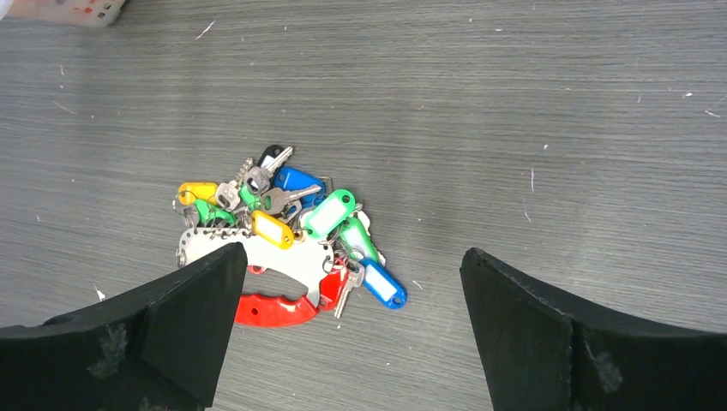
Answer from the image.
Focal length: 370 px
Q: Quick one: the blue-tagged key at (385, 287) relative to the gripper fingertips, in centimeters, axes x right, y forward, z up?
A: (2.4, 14.1, -4.2)
